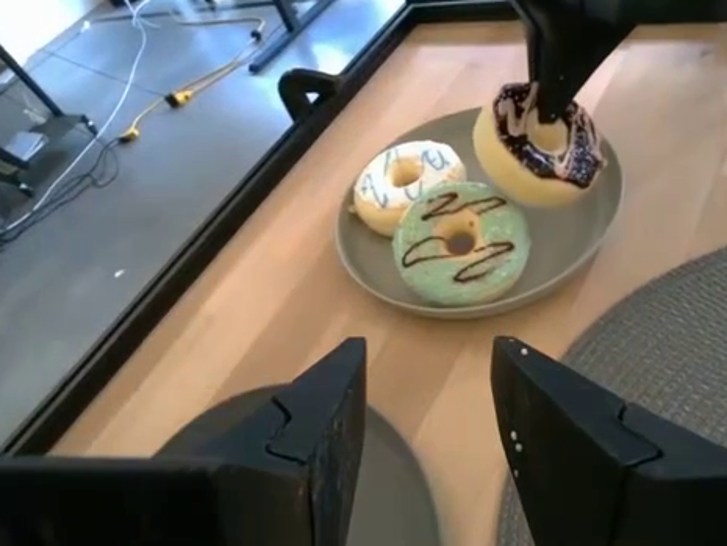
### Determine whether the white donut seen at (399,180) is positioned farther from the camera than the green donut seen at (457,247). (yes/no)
Yes.

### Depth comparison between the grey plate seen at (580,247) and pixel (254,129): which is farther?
Pixel (254,129).

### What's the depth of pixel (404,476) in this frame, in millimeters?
About 255 millimeters.

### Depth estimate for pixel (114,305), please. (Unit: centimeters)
About 190 centimeters.

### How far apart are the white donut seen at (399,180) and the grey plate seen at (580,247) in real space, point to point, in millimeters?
About 140 millimeters.

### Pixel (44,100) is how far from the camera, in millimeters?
About 3168 millimeters.

